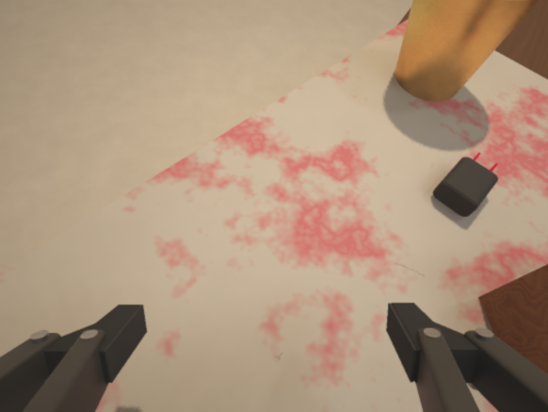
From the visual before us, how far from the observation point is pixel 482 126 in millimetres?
253

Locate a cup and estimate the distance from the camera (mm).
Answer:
(456, 35), 212 mm

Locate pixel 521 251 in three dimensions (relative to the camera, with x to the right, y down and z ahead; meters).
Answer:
(0.153, 0.028, 0.198)

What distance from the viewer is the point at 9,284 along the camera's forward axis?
174 mm

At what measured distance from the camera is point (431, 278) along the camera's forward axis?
7.32 inches

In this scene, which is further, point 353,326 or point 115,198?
point 115,198

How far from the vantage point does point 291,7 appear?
1.451m

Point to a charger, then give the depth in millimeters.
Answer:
(465, 186), 200 millimeters

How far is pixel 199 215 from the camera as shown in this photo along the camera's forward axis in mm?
200

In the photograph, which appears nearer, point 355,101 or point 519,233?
point 519,233

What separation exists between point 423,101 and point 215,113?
3.006 feet

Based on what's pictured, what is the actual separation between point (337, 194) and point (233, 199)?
67 millimetres

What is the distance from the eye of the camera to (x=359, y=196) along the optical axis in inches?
8.38

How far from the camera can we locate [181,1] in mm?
1423

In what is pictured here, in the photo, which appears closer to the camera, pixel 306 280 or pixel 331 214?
pixel 306 280

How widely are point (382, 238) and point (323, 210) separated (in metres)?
0.040

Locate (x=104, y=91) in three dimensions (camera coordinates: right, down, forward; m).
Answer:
(-0.562, -0.377, 1.121)

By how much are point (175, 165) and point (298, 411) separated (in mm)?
159

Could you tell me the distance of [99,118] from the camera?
1.060 metres
